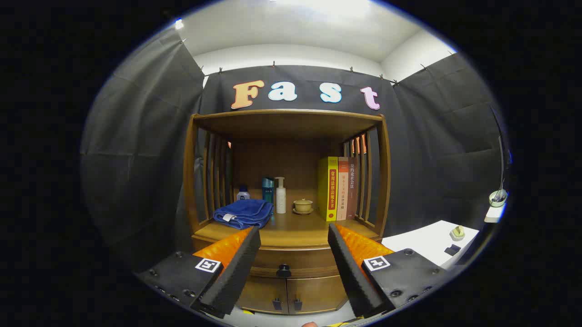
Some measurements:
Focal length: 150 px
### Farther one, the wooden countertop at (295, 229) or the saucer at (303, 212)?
the saucer

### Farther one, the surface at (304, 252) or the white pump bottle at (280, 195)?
the white pump bottle at (280, 195)

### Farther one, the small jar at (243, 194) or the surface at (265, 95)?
the surface at (265, 95)

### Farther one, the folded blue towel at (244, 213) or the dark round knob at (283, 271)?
the folded blue towel

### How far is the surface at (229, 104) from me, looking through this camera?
1014 mm

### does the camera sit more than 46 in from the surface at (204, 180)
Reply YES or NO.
NO

